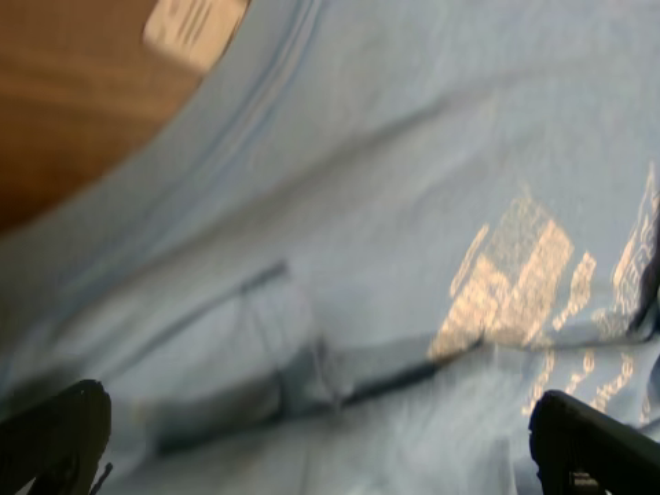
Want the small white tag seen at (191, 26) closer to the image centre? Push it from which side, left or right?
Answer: Left
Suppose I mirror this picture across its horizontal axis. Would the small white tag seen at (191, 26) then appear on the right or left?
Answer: Left
